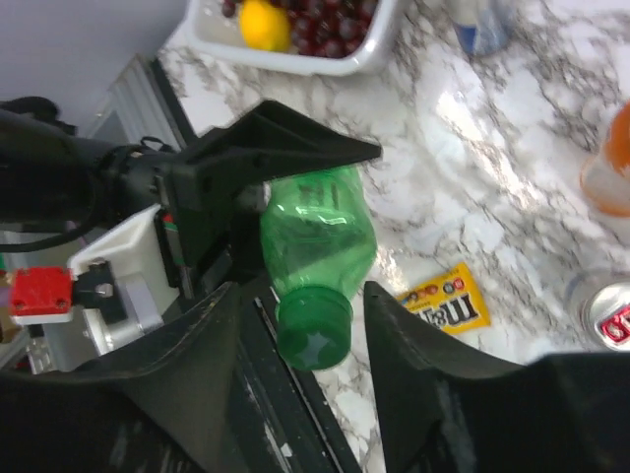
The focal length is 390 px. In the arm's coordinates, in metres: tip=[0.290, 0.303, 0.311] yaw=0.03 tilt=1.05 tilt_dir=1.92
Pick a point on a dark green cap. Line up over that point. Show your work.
Dark green cap: at (313, 312)
Where the gripper would land: (318, 288)
Error right in the image ~ 0.002 m
Error up in the image ~ -0.009 m
Image right, in the arm's axes = (cos(yaw), sin(yaw)) = (cos(0.03), sin(0.03)) = (1.000, 0.030)
Image up, in the arm's axes = (-sin(yaw), cos(yaw)) = (-0.030, 1.000)
Move = error right * image right + error up * image up = 0.002 * (1.000, 0.030) + (-0.009) * (-0.030, 1.000) = (0.002, -0.009) m
Target = tip + move = (0.290, 0.303) + (0.002, -0.009) = (0.292, 0.294) m
Length of the move = sqrt(0.002**2 + (-0.009)**2) = 0.009 m
Lined up before the move (within 0.02 m)? 0.009 < 0.02, so yes
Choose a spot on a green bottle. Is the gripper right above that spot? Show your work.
Green bottle: at (318, 236)
Where the gripper would land: (318, 288)
Error right in the image ~ -0.009 m
Error up in the image ~ 0.023 m
Image right, in the arm's axes = (cos(yaw), sin(yaw)) = (cos(0.03), sin(0.03)) = (1.000, 0.030)
Image up, in the arm's axes = (-sin(yaw), cos(yaw)) = (-0.030, 1.000)
Move = error right * image right + error up * image up = -0.009 * (1.000, 0.030) + 0.023 * (-0.030, 1.000) = (-0.010, 0.023) m
Target = tip + move = (0.290, 0.303) + (-0.010, 0.023) = (0.280, 0.326) m
Length of the move = sqrt((-0.010)**2 + 0.023**2) = 0.025 m
Lined up (within 0.02 m)? 0.025 >= 0.02, so no
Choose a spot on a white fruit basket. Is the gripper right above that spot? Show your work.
White fruit basket: at (213, 34)
Where the gripper would land: (318, 288)
Error right in the image ~ -0.251 m
Error up in the image ~ 0.307 m
Image right, in the arm's axes = (cos(yaw), sin(yaw)) = (cos(0.03), sin(0.03)) = (1.000, 0.030)
Image up, in the arm's axes = (-sin(yaw), cos(yaw)) = (-0.030, 1.000)
Move = error right * image right + error up * image up = -0.251 * (1.000, 0.030) + 0.307 * (-0.030, 1.000) = (-0.260, 0.299) m
Target = tip + move = (0.290, 0.303) + (-0.260, 0.299) = (0.030, 0.602) m
Length of the move = sqrt((-0.260)**2 + 0.299**2) = 0.396 m
Lined up (within 0.02 m)? 0.396 >= 0.02, so no
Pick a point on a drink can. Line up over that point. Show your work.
Drink can: at (482, 22)
Where the gripper would land: (318, 288)
Error right in the image ~ 0.056 m
Error up in the image ~ 0.223 m
Image right, in the arm's axes = (cos(yaw), sin(yaw)) = (cos(0.03), sin(0.03)) = (1.000, 0.030)
Image up, in the arm's axes = (-sin(yaw), cos(yaw)) = (-0.030, 1.000)
Move = error right * image right + error up * image up = 0.056 * (1.000, 0.030) + 0.223 * (-0.030, 1.000) = (0.049, 0.225) m
Target = tip + move = (0.290, 0.303) + (0.049, 0.225) = (0.339, 0.528) m
Length of the move = sqrt(0.049**2 + 0.225**2) = 0.230 m
Lined up before the move (within 0.02 m)? 0.230 >= 0.02, so no
